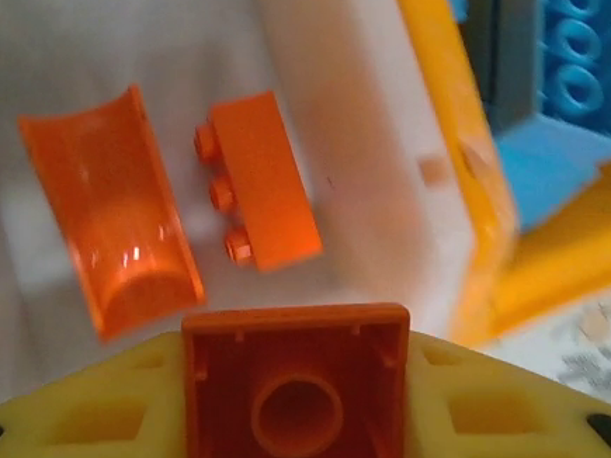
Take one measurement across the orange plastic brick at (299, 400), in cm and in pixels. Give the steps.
Real size ~ 2.9 cm
Edges: (186, 400), (402, 400)
Size in pixels = 402 - 186 = 216 px
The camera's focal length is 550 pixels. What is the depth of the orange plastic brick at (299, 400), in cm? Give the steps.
Distance = focal length * real size / size in pixels = 550 * 2.9 / 216 = 7.4 cm
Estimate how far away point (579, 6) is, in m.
0.17
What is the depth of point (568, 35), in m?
0.16
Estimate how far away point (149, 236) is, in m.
0.15
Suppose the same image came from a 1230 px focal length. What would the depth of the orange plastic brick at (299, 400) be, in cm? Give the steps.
Distance = focal length * real size / size in pixels = 1230 * 2.9 / 216 = 16.5 cm
